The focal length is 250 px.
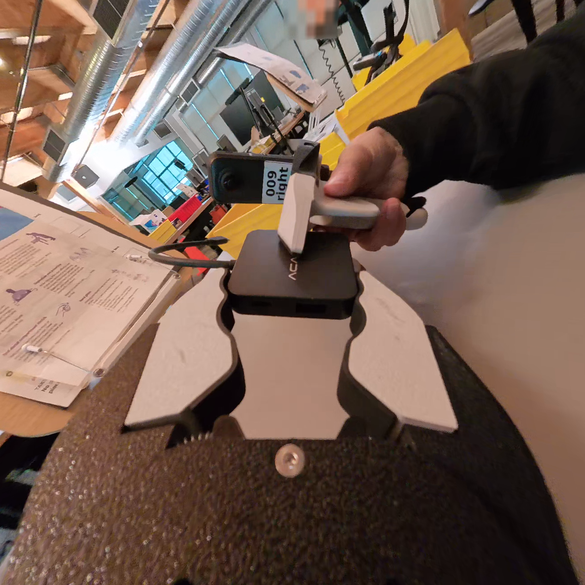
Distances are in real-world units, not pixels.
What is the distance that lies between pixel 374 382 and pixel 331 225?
0.13 metres

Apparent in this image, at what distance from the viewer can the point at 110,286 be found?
39.3cm

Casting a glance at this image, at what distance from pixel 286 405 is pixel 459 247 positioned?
23.0 cm

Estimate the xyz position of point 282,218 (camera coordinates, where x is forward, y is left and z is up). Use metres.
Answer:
(0.141, 0.006, 0.043)

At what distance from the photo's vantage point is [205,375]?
70mm

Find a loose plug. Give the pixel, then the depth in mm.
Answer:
(218, 241), 313 mm

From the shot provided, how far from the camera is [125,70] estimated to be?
4262mm

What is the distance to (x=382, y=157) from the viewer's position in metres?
0.20

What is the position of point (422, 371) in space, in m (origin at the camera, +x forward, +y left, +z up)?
(0.072, -0.038, -0.023)

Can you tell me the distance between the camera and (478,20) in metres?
3.38

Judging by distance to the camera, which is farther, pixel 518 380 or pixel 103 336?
pixel 103 336

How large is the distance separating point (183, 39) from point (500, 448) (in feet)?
22.09

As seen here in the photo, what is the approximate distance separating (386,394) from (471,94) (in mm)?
272

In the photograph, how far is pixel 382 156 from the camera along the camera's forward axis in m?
0.20

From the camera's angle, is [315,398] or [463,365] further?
[315,398]

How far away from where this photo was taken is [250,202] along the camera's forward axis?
251 millimetres

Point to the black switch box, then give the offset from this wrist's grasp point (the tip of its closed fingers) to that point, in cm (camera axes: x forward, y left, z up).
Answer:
(285, 268), offset (-2.1, 0.3, 0.1)

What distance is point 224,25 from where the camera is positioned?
474.5cm

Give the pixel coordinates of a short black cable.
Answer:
(177, 262)

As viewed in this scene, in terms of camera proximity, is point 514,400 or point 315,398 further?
point 315,398
